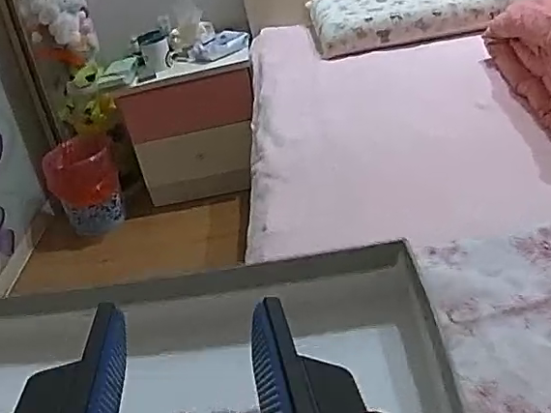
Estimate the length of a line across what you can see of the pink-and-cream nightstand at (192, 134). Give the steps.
Actual size ≈ 46.0 cm
Endpoints: (179, 63), (205, 197)
Apparent size = √((205 − 179)² + (197 − 63)²) = 136 px
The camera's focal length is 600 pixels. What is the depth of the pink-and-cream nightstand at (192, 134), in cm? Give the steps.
Distance = focal length × actual size ÷ apparent size = 600 × 46.0 ÷ 136 = 202.9 cm
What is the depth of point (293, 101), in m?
1.432
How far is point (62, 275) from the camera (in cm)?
185.0
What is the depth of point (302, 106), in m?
1.379
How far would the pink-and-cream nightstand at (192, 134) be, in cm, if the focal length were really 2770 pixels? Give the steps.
Distance = focal length × actual size ÷ apparent size = 2770 × 46.0 ÷ 136 = 936.9 cm
